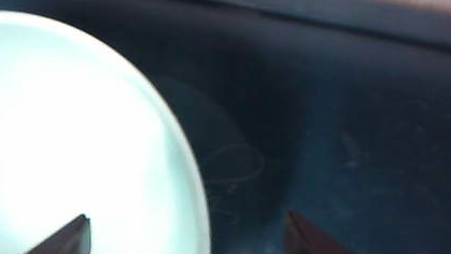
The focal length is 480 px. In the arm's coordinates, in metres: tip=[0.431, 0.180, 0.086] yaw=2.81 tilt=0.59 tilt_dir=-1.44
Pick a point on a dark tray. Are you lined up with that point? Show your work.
Dark tray: pixel (364, 114)
Spot straight below the gripper: (189, 229)
Error right in the picture ≈ 0.046 m
Error up in the picture ≈ 0.034 m
Picture right, in the arm's axes = (cos(yaw), sin(yaw)) = (cos(2.81), sin(2.81)) = (-0.946, 0.326)
Picture up, in the arm's axes = (-sin(yaw), cos(yaw)) = (-0.326, -0.946)
Move = error right × picture right + error up × picture up = 0.046 × (-0.946, 0.326) + 0.034 × (-0.326, -0.946) = (-0.055, -0.017) m
Target = tip + move = (0.431, 0.180) + (-0.055, -0.017) = (0.376, 0.163) m
Length of the move = √((-0.055)² + (-0.017)²) = 0.058 m
Lined up (within 0.02 m)? 0.058 ≥ 0.02, so no
